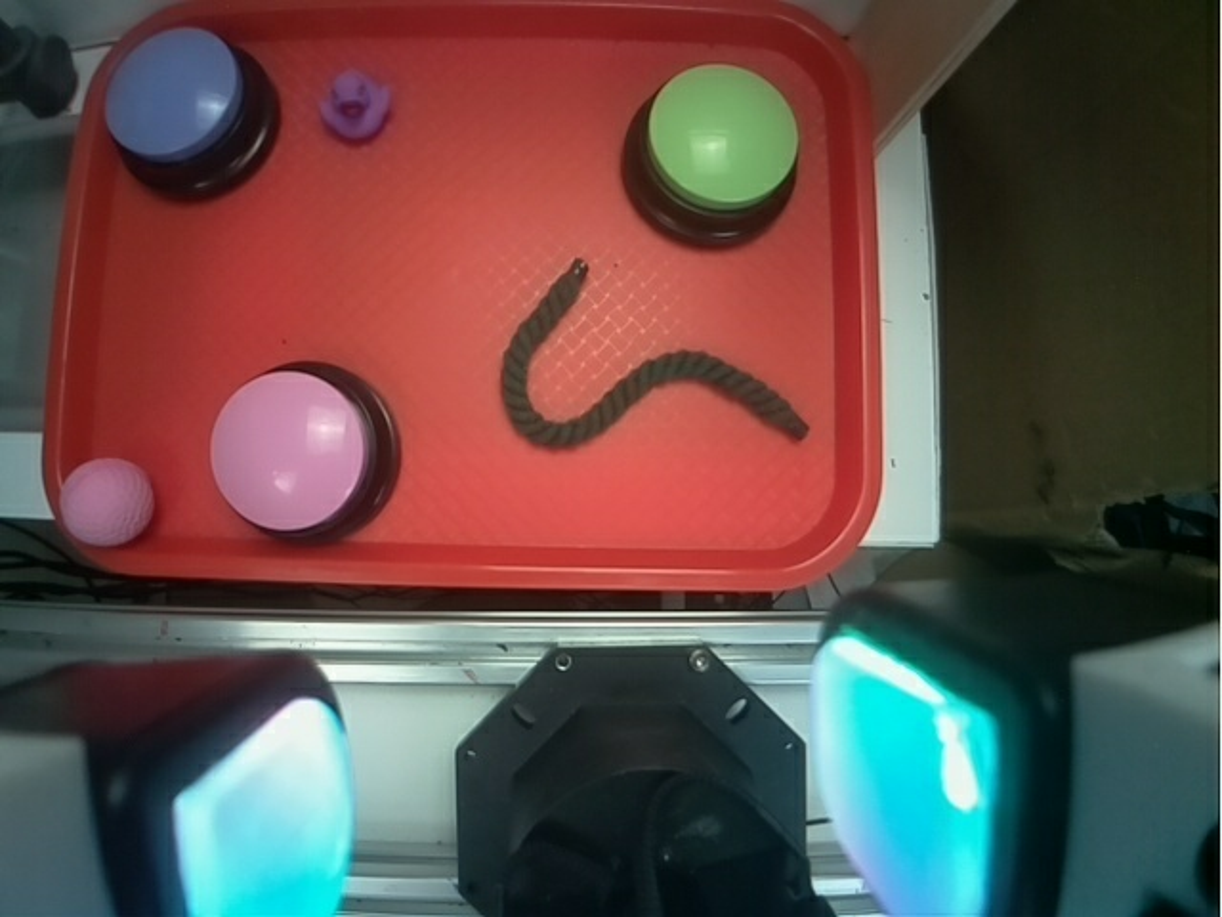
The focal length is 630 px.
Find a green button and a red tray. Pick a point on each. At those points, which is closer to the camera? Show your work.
Green button: pixel (722, 128), depth ≈ 28.5 cm
Red tray: pixel (841, 289), depth ≈ 31.3 cm
Compare the depths: 28.5 < 31.3
Closer to the camera: green button
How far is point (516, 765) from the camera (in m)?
0.264
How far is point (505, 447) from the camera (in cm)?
30.6
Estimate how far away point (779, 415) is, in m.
0.309
